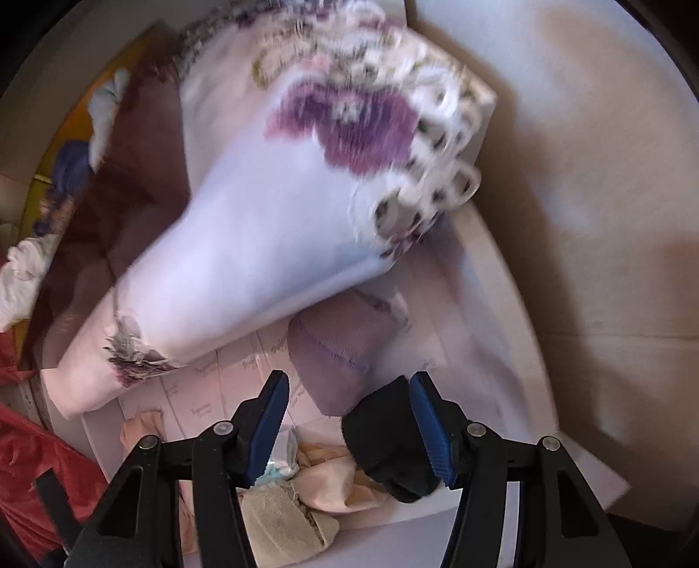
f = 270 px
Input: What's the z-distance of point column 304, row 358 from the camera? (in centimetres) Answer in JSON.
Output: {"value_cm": 19.5}
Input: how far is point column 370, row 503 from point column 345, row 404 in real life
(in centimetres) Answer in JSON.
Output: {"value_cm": 8.4}
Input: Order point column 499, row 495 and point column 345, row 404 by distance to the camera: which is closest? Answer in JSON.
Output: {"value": "point column 499, row 495"}
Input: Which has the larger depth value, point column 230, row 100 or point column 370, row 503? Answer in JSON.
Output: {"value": "point column 370, row 503"}
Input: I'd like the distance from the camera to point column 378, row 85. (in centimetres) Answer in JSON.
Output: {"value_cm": 9.6}
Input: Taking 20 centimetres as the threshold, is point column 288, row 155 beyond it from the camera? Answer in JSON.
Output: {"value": false}
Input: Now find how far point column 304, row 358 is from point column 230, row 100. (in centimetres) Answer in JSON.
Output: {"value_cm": 18.4}
